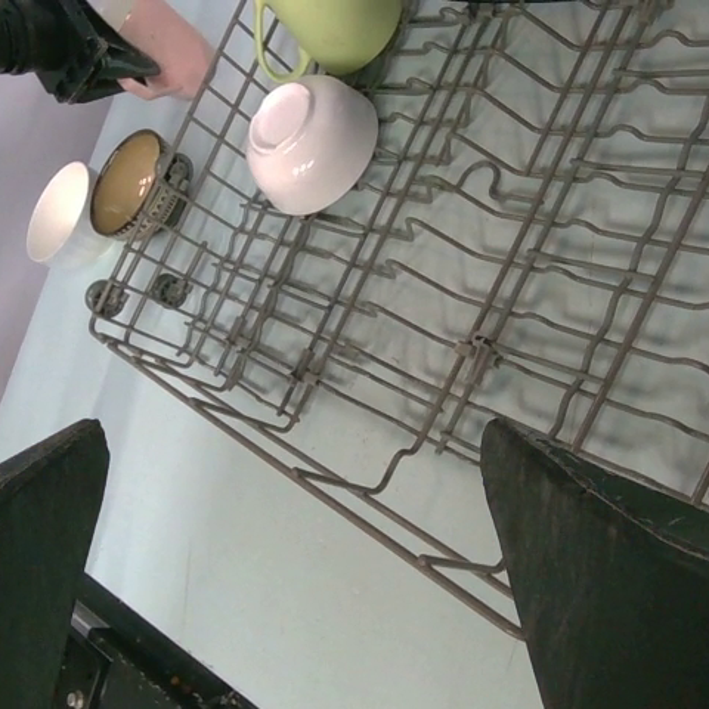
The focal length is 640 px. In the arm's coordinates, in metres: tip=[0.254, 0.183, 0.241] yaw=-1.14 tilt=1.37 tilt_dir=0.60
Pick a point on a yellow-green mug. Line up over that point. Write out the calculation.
Yellow-green mug: at (341, 30)
Where the gripper would land: (604, 538)
Offset right in the picture ≈ -0.094 m
Offset up in the picture ≈ 0.377 m
Picture right, in the arm's axes = (cos(yaw), sin(yaw)) = (cos(-1.14), sin(-1.14)) = (0.418, -0.909)
Picture up, in the arm's axes = (-sin(yaw), cos(yaw)) = (0.909, 0.418)
Move = offset right × picture right + offset up × picture up = -0.094 × (0.418, -0.909) + 0.377 × (0.909, 0.418) = (0.303, 0.243) m
New position = tip + move = (0.254, 0.183) + (0.303, 0.243) = (0.557, 0.426) m
Distance to move = √(0.303² + 0.243²) = 0.388 m
Already lined up (within 0.02 m)? 0.388 ≥ 0.02, so no
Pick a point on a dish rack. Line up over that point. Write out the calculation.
Dish rack: at (581, 279)
Where the gripper would land: (604, 538)
Offset right in the picture ≈ 0.018 m, after correcting for the viewing angle (in raw pixels, the point is left of the landing spot)
Offset up in the picture ≈ 0.135 m
Picture right, in the arm's axes = (cos(yaw), sin(yaw)) = (cos(-1.14), sin(-1.14)) = (0.418, -0.909)
Picture up, in the arm's axes = (-sin(yaw), cos(yaw)) = (0.909, 0.418)
Move = offset right × picture right + offset up × picture up = 0.018 × (0.418, -0.909) + 0.135 × (0.909, 0.418) = (0.130, 0.040) m
New position = tip + move = (0.254, 0.183) + (0.130, 0.040) = (0.384, 0.223) m
Distance to move = √(0.130² + 0.040²) = 0.136 m
Already lined up (within 0.02 m)? 0.136 ≥ 0.02, so no
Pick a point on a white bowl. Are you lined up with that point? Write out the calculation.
White bowl: at (316, 121)
Where the gripper would land: (604, 538)
Offset right in the picture ≈ -0.119 m
Offset up in the picture ≈ 0.298 m
Picture right, in the arm's axes = (cos(yaw), sin(yaw)) = (cos(-1.14), sin(-1.14)) = (0.418, -0.909)
Picture up, in the arm's axes = (-sin(yaw), cos(yaw)) = (0.909, 0.418)
Move = offset right × picture right + offset up × picture up = -0.119 × (0.418, -0.909) + 0.298 × (0.909, 0.418) = (0.221, 0.233) m
New position = tip + move = (0.254, 0.183) + (0.221, 0.233) = (0.475, 0.416) m
Distance to move = √(0.221² + 0.233²) = 0.321 m
Lined up (within 0.02 m)? 0.321 ≥ 0.02, so no
